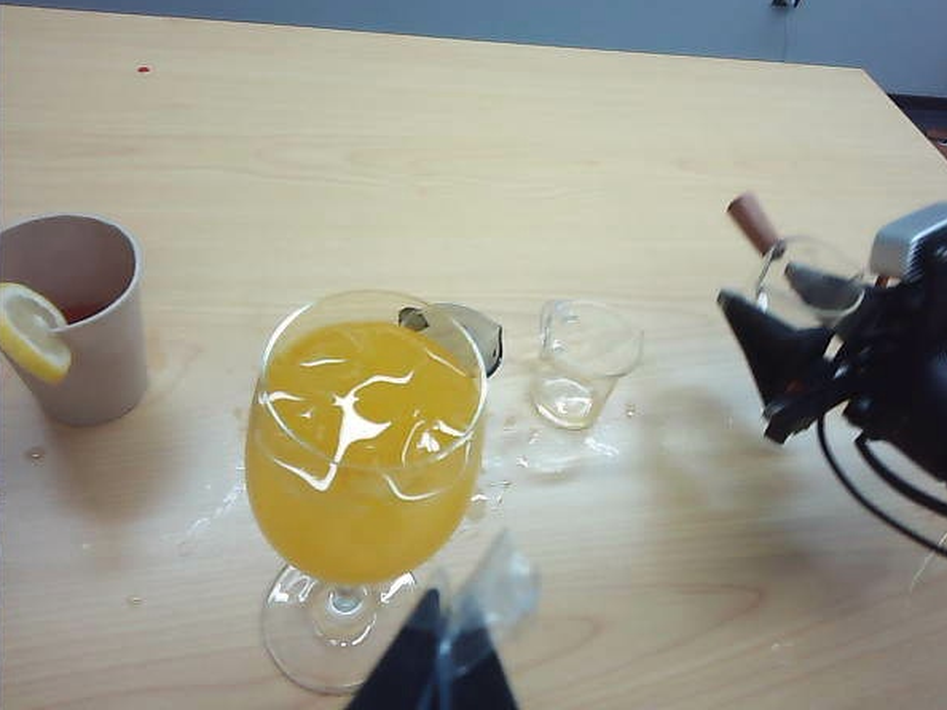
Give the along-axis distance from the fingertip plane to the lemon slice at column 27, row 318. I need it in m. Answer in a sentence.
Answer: I'd say 0.201 m.
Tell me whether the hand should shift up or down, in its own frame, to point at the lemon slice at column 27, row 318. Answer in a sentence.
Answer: The gripper should go down.
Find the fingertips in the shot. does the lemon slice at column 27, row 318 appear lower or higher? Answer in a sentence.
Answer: In the shot, the lemon slice at column 27, row 318 appears higher than the fingertips.
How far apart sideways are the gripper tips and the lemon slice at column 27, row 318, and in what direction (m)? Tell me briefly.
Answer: Approximately 0.197 m left.
